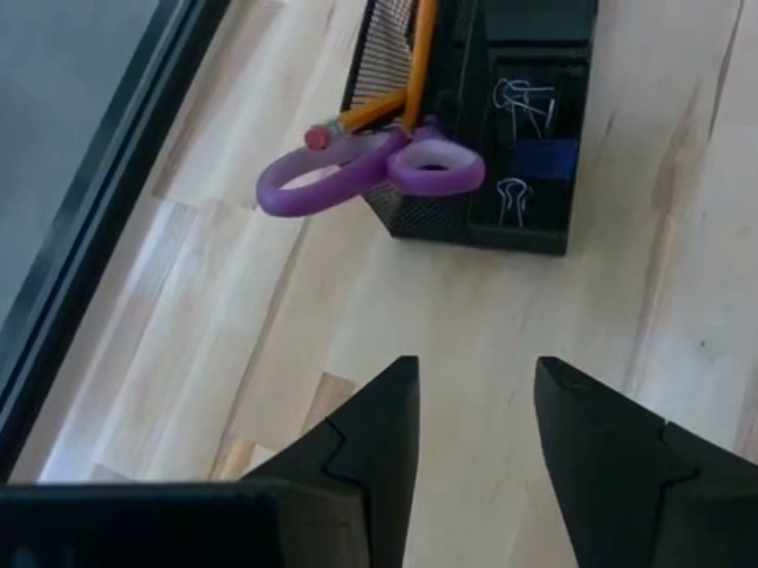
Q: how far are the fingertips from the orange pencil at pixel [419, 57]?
About 7.7 in
